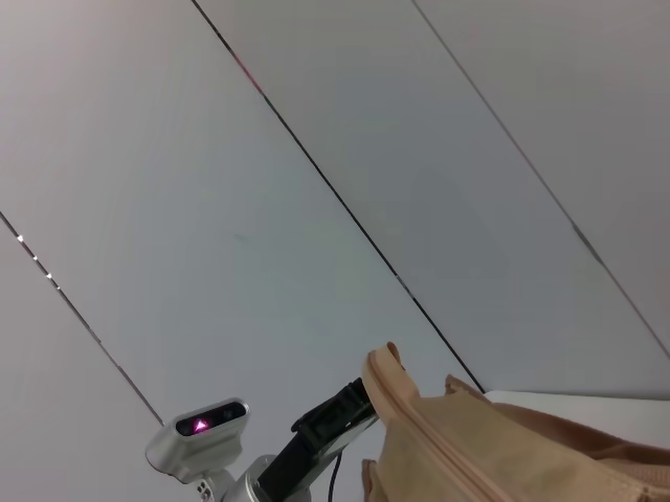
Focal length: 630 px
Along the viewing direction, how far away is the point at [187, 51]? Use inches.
Approximately 37.6 inches.
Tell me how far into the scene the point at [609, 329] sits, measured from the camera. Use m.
Approximately 0.665 meters.
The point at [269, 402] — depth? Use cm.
Approximately 90.6 centimeters.
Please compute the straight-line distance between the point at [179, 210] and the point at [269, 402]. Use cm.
Approximately 30.3 centimeters.
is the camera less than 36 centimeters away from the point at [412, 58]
No.
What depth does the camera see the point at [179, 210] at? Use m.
Approximately 0.910 meters.
